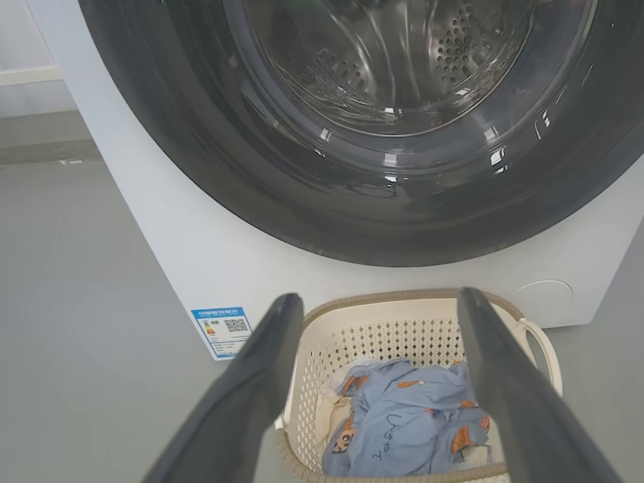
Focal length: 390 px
lens-to-steel drum seen at <471, 42> distance ... 36.3 centimeters
the washing machine door seen at <201, 154> distance from viewpoint ... 36.1 centimeters
depth reading for the point at <362, 49> ... 37.6 centimeters
which nearer the point at <144, 458> vs the point at <542, 3> ... the point at <542, 3>
